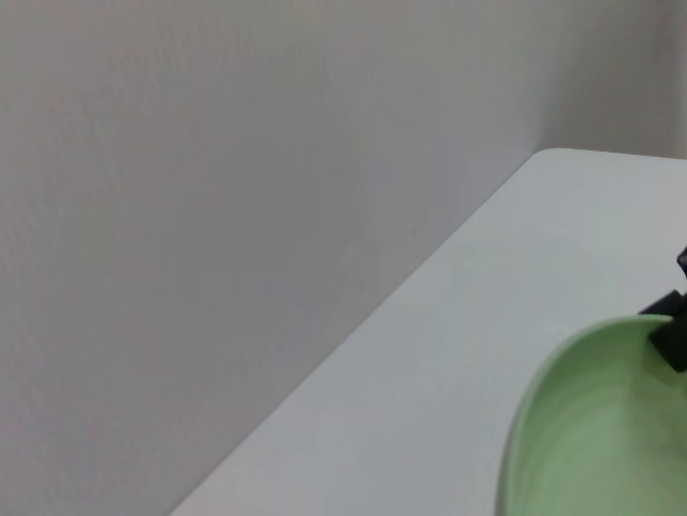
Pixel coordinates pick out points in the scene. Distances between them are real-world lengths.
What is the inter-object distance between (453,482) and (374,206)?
0.858 feet

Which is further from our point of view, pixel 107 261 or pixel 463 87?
pixel 463 87

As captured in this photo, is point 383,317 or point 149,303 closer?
point 149,303

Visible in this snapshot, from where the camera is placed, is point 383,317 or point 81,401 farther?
point 383,317

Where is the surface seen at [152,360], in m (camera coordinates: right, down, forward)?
(-0.133, 0.072, 0.477)

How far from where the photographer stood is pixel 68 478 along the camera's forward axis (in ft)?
1.48

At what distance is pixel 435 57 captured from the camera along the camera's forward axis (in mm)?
643

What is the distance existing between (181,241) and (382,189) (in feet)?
0.75

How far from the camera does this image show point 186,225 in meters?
0.47

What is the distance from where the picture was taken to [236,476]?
52.5 centimetres

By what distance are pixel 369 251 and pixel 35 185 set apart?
32.4 centimetres

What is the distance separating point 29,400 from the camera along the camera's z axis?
0.42 metres

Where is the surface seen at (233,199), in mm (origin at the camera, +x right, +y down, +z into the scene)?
(-78, -47, 497)

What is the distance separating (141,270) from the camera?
453 millimetres

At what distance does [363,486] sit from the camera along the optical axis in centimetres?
49.2

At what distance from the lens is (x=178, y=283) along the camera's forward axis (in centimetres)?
47.7

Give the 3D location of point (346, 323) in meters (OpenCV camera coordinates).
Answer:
(0.010, 0.060, 0.631)

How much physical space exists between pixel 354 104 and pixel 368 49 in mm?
48

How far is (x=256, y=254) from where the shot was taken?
0.53 metres

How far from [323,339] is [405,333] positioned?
3.13 inches
